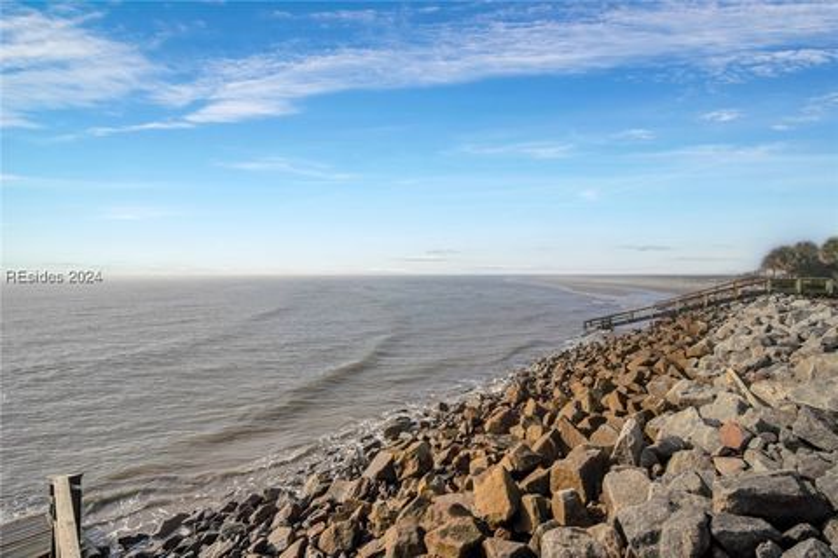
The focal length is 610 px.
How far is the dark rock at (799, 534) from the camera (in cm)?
467.2
